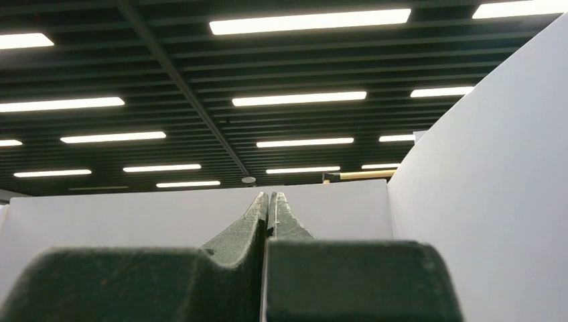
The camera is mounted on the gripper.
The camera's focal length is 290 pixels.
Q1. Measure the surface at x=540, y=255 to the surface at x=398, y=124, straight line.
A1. Approx. 316.4 centimetres.

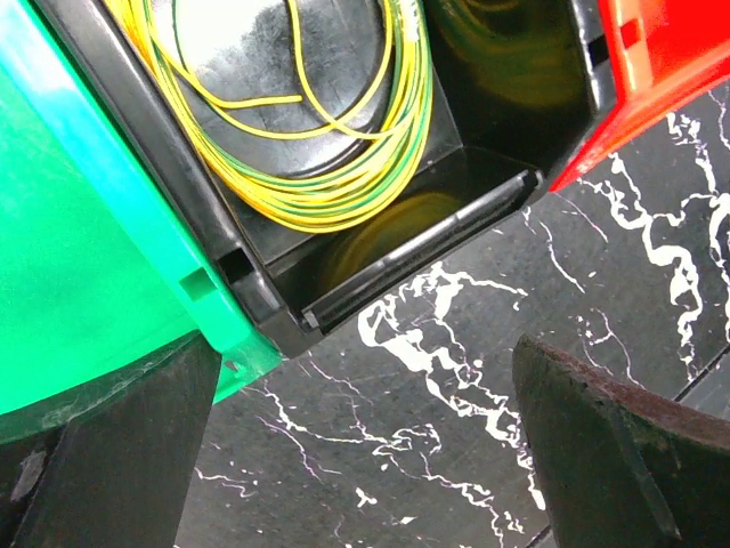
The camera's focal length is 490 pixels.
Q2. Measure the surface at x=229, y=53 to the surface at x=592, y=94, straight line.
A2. Approx. 11.9 centimetres.

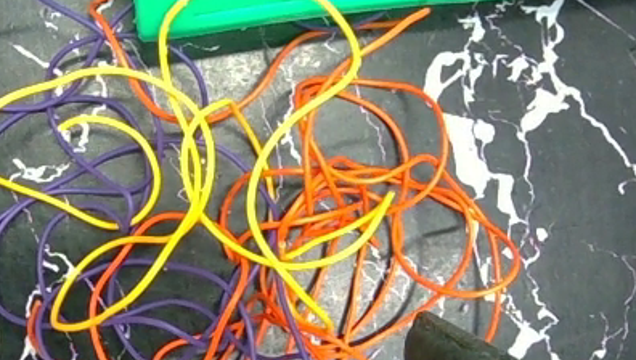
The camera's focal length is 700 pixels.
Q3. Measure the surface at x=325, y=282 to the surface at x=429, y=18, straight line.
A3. Approx. 9.7 centimetres.

